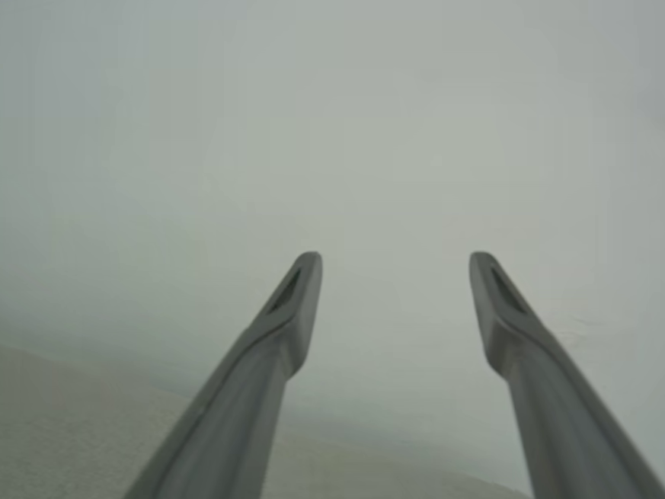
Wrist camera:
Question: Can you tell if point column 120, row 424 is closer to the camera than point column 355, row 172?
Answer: yes

